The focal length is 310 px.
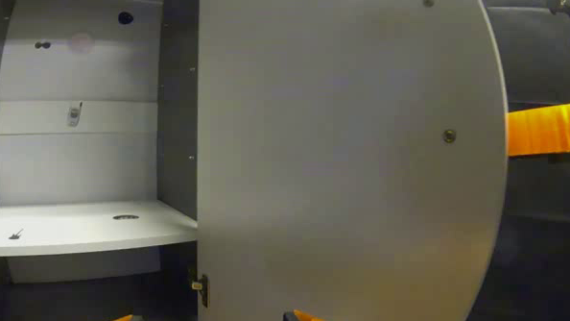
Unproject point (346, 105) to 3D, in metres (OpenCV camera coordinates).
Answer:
(0.051, -0.049, 0.240)

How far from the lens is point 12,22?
1.321 ft

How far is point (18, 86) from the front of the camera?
1.425 ft

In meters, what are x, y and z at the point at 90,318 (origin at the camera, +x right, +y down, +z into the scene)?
(-0.321, 0.320, 0.390)

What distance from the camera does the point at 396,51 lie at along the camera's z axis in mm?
202

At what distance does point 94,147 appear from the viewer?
54.9 cm

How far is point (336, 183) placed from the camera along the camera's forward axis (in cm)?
25.0

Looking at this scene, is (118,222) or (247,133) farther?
(118,222)

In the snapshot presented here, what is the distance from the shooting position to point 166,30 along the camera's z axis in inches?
22.64

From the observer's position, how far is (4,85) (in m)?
0.413

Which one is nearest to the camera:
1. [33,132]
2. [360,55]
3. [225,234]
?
[360,55]

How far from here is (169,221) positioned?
0.463 meters

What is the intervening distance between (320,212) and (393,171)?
82 mm

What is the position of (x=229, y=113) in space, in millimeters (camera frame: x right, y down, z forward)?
(-65, -64, 364)

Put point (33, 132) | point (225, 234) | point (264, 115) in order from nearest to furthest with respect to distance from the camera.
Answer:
point (264, 115), point (225, 234), point (33, 132)

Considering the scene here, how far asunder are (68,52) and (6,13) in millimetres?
188

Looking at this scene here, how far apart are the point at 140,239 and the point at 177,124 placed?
258 millimetres

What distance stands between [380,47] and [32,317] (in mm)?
663

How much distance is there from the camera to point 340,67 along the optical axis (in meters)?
0.241

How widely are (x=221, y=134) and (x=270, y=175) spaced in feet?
0.357

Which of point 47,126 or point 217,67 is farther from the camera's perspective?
point 47,126

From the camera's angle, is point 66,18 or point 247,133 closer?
point 247,133

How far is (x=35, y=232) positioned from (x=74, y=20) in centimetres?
52.5
